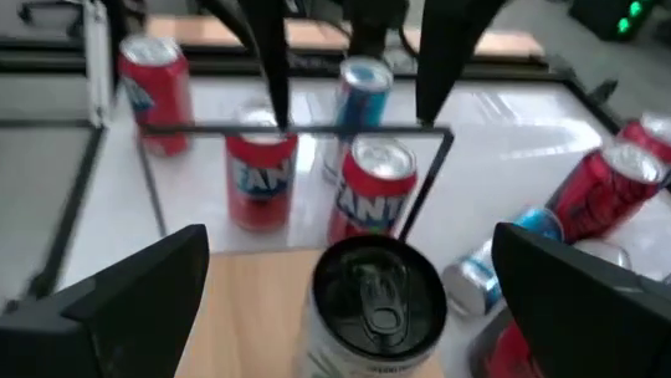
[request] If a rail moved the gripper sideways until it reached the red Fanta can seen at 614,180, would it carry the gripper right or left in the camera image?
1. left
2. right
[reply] 2
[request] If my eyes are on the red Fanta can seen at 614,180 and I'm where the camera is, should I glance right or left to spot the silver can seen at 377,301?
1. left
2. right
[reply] 1
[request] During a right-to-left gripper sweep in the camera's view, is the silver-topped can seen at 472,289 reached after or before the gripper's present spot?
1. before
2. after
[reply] 1
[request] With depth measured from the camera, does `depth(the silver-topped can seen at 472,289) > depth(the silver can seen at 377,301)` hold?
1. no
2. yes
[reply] 2
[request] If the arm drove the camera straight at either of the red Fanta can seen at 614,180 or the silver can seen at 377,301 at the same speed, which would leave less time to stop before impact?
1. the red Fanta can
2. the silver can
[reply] 2
